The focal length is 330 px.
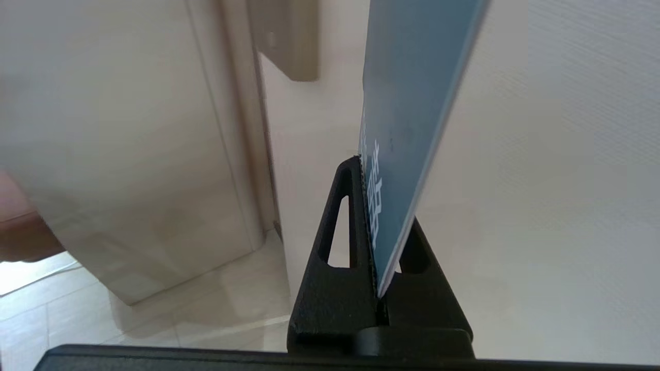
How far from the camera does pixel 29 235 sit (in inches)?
27.07

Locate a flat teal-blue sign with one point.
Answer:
[412,103]

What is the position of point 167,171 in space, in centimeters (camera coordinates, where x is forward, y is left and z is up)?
(74.7, 36.6, 3.5)

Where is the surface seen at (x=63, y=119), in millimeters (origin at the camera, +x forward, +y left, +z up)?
(569, 459, 117)

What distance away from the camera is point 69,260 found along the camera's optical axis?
42.29 inches

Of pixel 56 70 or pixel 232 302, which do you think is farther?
pixel 232 302

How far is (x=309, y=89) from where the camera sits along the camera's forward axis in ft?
0.94

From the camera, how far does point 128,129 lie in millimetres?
639

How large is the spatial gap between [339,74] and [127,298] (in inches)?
40.63

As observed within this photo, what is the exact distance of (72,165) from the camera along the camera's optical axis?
2.050ft

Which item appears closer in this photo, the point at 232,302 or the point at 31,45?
the point at 31,45

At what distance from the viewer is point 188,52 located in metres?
0.61

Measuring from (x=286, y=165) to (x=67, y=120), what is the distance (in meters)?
0.44

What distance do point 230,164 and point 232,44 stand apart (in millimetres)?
293

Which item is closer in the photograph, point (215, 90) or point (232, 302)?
point (215, 90)

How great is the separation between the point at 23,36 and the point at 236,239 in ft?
2.26

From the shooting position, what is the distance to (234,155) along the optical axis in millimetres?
817

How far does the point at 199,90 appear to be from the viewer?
0.67 meters
